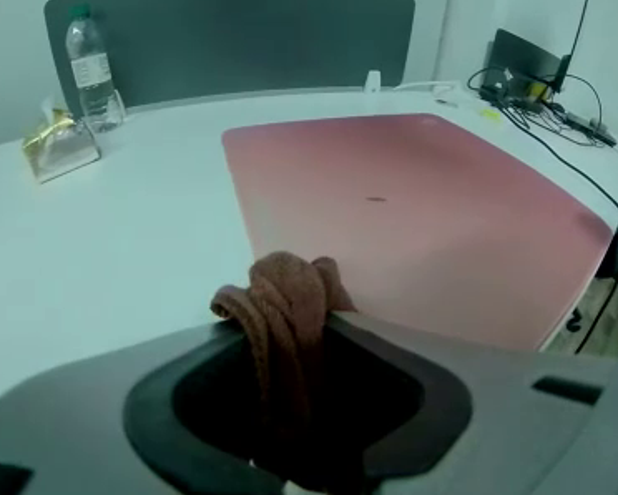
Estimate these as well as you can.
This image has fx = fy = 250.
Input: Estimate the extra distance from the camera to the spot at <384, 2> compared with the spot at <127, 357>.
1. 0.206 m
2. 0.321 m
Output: 2.
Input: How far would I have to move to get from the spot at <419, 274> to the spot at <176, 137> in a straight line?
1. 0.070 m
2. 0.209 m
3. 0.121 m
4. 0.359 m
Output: 4.
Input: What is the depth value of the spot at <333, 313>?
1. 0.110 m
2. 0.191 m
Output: 1.
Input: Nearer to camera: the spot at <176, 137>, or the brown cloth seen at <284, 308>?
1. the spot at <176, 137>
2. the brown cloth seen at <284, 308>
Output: 2.
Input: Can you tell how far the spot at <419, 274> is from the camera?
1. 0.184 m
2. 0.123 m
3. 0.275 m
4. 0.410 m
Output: 1.
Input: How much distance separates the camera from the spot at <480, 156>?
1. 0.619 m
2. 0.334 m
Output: 2.
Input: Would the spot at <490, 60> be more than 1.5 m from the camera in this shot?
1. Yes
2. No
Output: 2.
